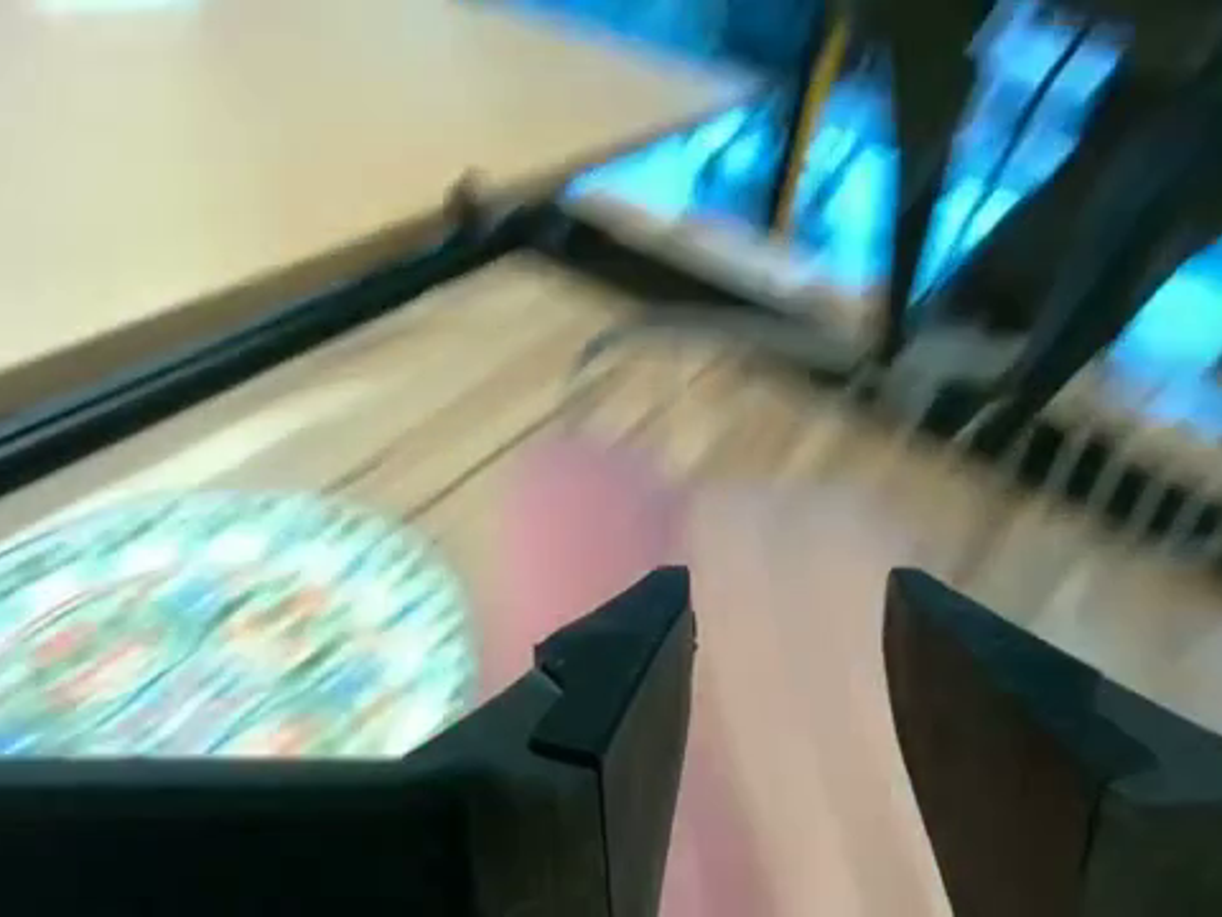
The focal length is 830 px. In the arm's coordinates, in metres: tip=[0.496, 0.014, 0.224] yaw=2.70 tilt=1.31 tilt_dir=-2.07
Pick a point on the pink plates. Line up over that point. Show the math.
Pink plates: at (640, 520)
Spot straight below the gripper: below the image
Gap right in the image ≈ 0.005 m
Gap up in the image ≈ 0.284 m
Image right, in the arm's axes = (cos(yaw), sin(yaw)) = (cos(2.70), sin(2.70)) = (-0.904, 0.427)
Image up, in the arm's axes = (-sin(yaw), cos(yaw)) = (-0.427, -0.904)
Move = gap right × image right + gap up × image up = 0.005 × (-0.904, 0.427) + 0.284 × (-0.427, -0.904) = (-0.126, -0.255) m
Target = tip + move = (0.496, 0.014) + (-0.126, -0.255) = (0.370, -0.241) m
Length of the move = √((-0.126)² + (-0.255)²) = 0.284 m
Lined up before the move (within 0.02 m)? 0.284 ≥ 0.02, so no
